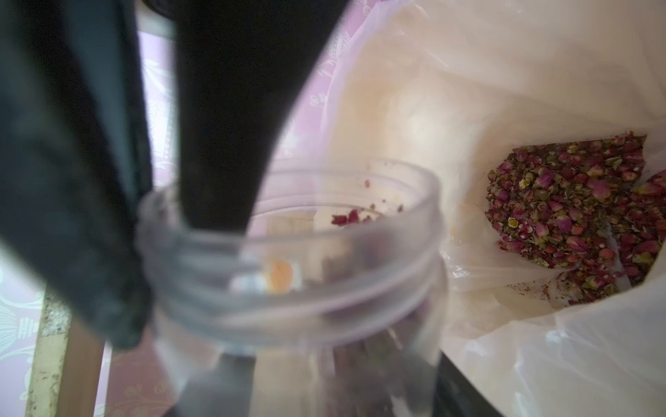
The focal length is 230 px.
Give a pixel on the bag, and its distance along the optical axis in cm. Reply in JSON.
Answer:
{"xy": [504, 90], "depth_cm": 19.3}

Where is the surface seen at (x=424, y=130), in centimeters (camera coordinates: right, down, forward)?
(9.2, -6.8, 23.0)

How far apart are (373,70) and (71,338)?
281mm

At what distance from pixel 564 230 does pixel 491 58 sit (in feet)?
0.63

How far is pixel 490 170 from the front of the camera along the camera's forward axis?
1.029 feet

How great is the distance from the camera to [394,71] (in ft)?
0.58

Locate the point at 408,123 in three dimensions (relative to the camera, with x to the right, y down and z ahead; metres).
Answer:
(0.073, -0.071, 0.219)

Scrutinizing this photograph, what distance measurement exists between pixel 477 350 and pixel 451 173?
0.19 m

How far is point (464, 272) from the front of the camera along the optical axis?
0.854 feet

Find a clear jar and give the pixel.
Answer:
(288,260)

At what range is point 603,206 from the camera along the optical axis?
22.2 centimetres

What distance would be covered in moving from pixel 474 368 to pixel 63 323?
251 mm

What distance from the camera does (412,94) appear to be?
20.3 centimetres

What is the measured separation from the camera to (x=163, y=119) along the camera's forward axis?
363 mm

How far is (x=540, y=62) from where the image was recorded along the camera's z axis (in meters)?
0.15

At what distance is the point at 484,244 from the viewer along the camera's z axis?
11.30 inches

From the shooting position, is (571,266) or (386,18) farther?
(571,266)

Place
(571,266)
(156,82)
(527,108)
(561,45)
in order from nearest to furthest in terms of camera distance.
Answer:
(561,45) < (527,108) < (571,266) < (156,82)

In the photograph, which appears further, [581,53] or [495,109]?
[495,109]
